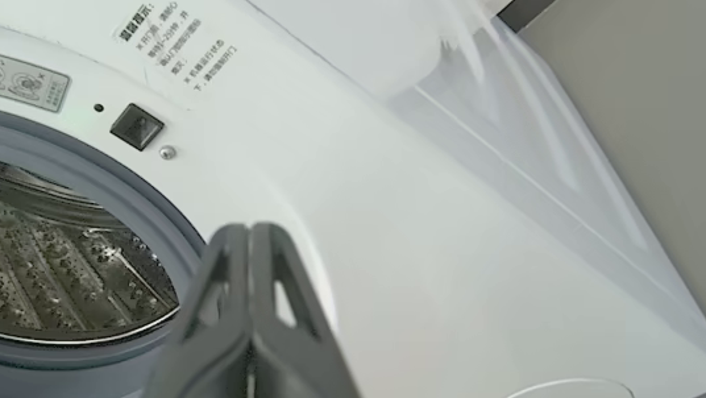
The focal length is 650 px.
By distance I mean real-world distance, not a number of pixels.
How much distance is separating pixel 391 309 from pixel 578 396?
0.186 meters

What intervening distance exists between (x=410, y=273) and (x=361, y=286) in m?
0.031

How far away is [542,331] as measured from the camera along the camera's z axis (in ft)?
1.506

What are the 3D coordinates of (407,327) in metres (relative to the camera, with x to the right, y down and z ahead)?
(0.034, 0.085, 0.441)

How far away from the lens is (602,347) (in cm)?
47.9

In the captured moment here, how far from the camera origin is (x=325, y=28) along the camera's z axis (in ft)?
1.092

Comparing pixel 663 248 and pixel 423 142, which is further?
pixel 663 248

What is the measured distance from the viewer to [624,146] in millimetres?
748

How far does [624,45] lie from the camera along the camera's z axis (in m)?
0.820

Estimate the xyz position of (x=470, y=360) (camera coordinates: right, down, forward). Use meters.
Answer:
(0.080, 0.113, 0.473)

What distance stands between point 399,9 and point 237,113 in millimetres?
211

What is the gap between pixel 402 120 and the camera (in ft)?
1.097

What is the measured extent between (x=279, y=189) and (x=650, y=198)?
0.472 m

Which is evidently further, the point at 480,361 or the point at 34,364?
the point at 34,364

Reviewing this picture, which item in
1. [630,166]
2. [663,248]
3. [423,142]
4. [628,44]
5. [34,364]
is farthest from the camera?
[628,44]

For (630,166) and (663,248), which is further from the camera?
(630,166)

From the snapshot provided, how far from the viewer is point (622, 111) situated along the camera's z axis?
0.775 m

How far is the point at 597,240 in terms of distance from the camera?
474 millimetres

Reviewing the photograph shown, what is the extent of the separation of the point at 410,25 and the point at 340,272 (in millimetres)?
192

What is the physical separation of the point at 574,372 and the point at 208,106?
1.113 feet

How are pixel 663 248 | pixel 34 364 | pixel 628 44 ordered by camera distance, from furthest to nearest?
pixel 628 44
pixel 663 248
pixel 34 364

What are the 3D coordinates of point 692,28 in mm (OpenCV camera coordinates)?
(360, -184, 761)

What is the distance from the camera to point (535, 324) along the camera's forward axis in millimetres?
452
